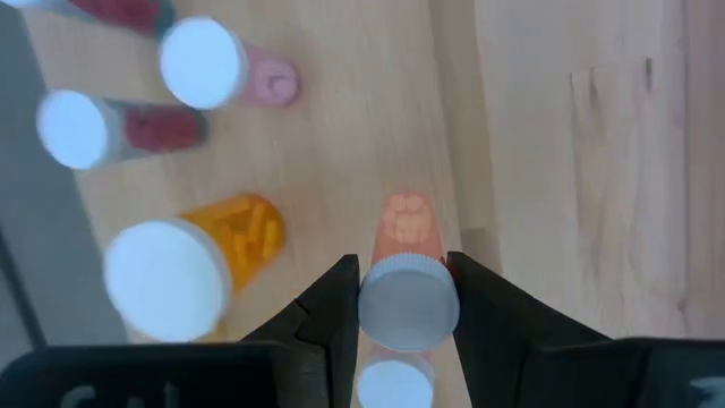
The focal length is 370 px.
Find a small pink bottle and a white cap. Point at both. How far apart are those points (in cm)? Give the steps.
Small pink bottle: at (220, 71), depth ≈ 11.0 cm
White cap: at (167, 273), depth ≈ 12.2 cm
Difference across the image ≈ 6.7 cm
Depth difference = 12.2 − 11.0 = 1.2 cm
Straight-line distance = √(difference across the image² + depth difference²) = √(6.7² + 1.2²) = 6.8 cm
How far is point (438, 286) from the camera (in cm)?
8.8
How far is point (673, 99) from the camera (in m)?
0.185
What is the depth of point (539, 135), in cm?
19.9
